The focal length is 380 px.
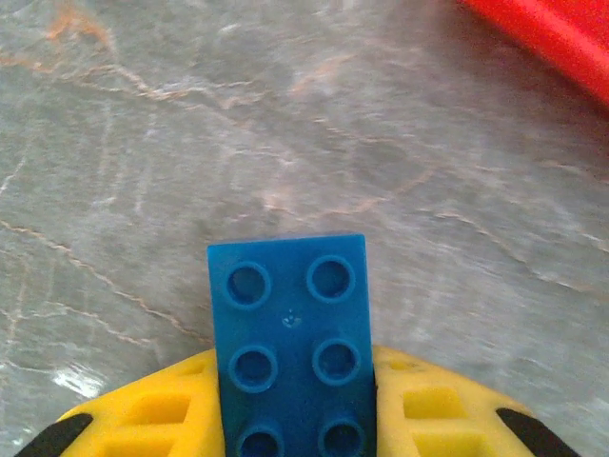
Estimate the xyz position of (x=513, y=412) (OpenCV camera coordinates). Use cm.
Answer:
(3.5, 3.0, 6.1)

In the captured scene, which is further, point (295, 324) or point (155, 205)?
point (155, 205)

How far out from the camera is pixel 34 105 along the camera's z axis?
0.112m

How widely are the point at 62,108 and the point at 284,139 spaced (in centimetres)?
6.9

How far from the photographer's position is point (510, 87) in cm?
14.0

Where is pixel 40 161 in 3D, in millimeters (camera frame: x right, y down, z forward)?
(-78, -21, 112)

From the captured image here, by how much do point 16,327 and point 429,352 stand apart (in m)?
0.133

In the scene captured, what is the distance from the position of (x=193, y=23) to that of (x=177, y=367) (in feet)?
0.342

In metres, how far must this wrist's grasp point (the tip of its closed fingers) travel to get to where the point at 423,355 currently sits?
0.059

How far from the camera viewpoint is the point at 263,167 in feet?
0.404

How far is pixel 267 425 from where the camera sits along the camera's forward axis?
7.2 centimetres

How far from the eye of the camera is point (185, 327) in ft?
0.389

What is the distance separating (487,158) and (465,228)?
1.08 inches

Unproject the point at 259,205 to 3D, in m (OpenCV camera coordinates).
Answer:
(-0.013, -0.008, 0.123)

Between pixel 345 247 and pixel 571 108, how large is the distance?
13.0cm

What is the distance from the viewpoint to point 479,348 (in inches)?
5.36

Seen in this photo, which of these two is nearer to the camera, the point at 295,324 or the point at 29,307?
the point at 295,324

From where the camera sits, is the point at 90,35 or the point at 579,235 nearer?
the point at 90,35

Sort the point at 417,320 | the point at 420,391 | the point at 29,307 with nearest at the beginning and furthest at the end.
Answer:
the point at 420,391
the point at 29,307
the point at 417,320

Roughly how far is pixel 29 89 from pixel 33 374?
8.5cm

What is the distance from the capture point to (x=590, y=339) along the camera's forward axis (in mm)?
144

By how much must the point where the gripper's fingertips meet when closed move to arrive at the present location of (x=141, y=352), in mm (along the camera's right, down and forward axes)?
(-51, 4, 23)

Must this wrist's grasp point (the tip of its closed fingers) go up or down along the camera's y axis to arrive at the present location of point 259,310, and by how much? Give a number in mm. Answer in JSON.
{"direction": "up", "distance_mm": 19}

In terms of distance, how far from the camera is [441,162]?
134 millimetres

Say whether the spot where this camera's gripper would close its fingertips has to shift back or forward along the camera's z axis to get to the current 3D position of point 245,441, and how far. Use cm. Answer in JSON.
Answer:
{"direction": "back", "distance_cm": 2.2}

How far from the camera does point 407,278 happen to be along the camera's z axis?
0.132 m

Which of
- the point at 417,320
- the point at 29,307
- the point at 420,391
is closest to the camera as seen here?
the point at 420,391
